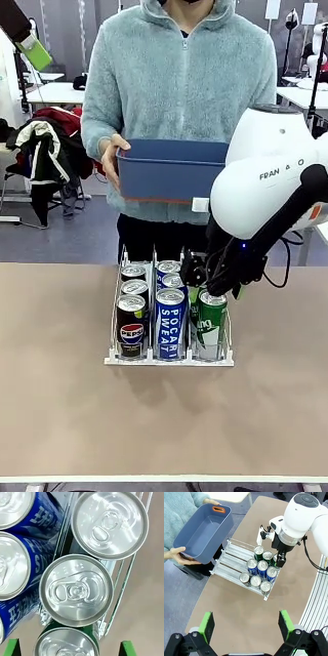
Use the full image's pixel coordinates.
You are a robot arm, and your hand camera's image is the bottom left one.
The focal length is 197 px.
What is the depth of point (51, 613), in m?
0.141
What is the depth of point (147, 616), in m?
0.277
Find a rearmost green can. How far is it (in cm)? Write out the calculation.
Position in the image: (66, 654)
Edges: (34, 655), (98, 655)
Apparent size = 98 - 34 = 64 px
Actual size ≈ 5.2 cm
Depth = focal length · actual size / apparent size = 197 · 5.2 / 64 = 16.0 cm
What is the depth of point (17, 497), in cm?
13.0
